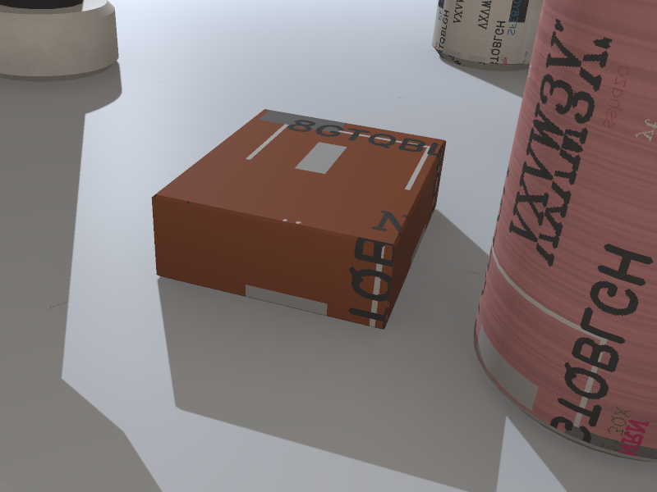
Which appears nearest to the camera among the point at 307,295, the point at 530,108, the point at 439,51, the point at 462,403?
the point at 530,108

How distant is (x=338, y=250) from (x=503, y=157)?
15.9 centimetres

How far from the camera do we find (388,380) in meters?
0.184

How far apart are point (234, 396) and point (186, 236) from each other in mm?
55

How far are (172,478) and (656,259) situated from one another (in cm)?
10.9

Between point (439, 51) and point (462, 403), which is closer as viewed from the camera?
point (462, 403)

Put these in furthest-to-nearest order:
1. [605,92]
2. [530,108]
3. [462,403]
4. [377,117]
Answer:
[377,117]
[462,403]
[530,108]
[605,92]

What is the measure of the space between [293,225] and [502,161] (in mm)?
159

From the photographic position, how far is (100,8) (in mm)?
383

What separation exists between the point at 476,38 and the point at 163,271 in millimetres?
304

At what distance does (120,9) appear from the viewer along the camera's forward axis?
0.539 meters

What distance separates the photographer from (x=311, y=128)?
0.261 metres

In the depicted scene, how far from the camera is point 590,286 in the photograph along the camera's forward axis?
147 mm

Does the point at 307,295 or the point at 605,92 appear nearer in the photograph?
the point at 605,92

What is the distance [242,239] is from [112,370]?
5.1 cm

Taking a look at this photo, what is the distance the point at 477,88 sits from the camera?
0.421 meters

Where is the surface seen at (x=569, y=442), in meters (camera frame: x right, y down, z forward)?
(0.058, 0.047, 0.168)

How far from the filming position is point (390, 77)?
42.8cm

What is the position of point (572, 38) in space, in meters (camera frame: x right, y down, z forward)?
(0.048, -0.040, 0.137)

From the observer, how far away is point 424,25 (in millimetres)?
562

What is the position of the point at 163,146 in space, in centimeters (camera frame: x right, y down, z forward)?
(-7.3, -4.4, 31.0)

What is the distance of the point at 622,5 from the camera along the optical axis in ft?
0.411
